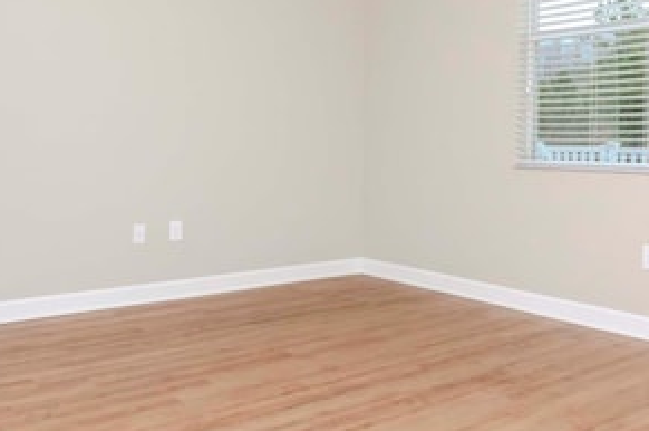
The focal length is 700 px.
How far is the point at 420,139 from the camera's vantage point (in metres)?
4.95

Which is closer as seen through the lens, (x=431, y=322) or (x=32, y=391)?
(x=32, y=391)

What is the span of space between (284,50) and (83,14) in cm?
148

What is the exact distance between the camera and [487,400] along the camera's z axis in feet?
9.61

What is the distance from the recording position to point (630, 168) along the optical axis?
12.7 ft

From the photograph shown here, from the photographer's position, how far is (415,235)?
16.6ft

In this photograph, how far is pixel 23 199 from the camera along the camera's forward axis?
3828 millimetres

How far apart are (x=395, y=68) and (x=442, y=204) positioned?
1.06 metres

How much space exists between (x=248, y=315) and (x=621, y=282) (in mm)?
2050

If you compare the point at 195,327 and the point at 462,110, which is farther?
the point at 462,110

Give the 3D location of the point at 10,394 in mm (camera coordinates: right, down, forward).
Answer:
(-1263, 706, 2812)

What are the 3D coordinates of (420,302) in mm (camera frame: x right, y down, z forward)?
(590, 529, 4559)

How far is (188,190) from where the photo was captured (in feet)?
14.8

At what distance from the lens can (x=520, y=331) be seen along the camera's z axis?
3948 mm

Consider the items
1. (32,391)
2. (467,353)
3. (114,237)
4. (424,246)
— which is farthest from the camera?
(424,246)

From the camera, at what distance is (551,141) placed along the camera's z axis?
4269 mm

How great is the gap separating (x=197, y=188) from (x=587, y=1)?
2.61 meters

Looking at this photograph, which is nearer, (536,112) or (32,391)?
(32,391)

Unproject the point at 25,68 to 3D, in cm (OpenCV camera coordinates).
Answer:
(-167, -82, 375)

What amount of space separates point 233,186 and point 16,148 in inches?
57.2

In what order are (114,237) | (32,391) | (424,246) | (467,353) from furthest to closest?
(424,246)
(114,237)
(467,353)
(32,391)

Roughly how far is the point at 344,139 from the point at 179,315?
1.95m

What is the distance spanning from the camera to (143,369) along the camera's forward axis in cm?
316
